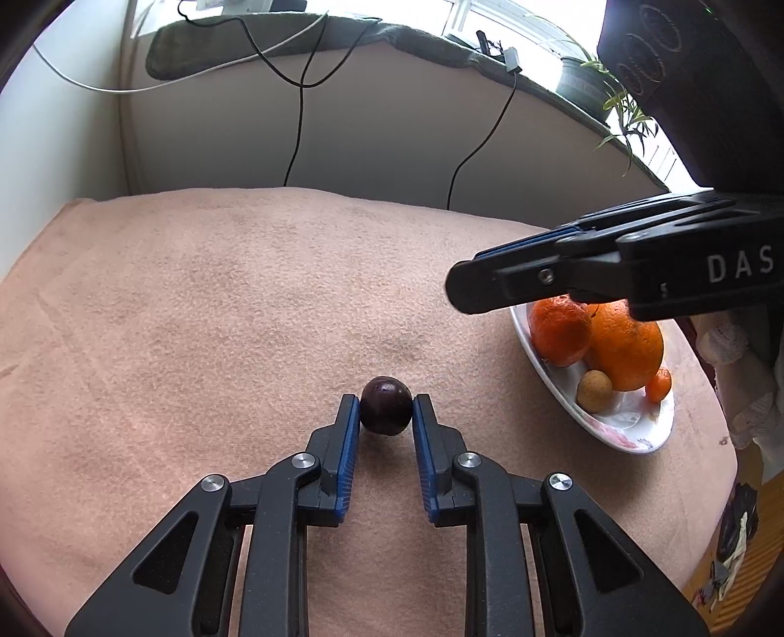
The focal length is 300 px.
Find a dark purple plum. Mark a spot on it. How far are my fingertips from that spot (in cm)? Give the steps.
Where the fingertips would meet: at (385, 404), depth ≈ 13.1 cm
Dark purple plum: at (386, 404), depth ≈ 11.2 cm
Ahead = object depth - fingertip depth = 11.2 - 13.1 = -1.9 cm
Right of the fingertips ≈ 0.0 cm
Down from the fingertips ≈ -0.5 cm
Distance = √(ahead² + right² + down²) = √((-1.9)² + 0.0² + (-0.5)²) = 2.0 cm
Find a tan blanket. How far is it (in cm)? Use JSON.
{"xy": [221, 319], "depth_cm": 14.5}
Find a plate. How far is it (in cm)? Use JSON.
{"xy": [632, 431], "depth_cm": 13.5}
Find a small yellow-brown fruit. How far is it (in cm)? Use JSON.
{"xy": [594, 391], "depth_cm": 14.9}
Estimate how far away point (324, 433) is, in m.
0.096
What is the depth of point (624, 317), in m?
0.148
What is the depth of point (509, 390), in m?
0.162
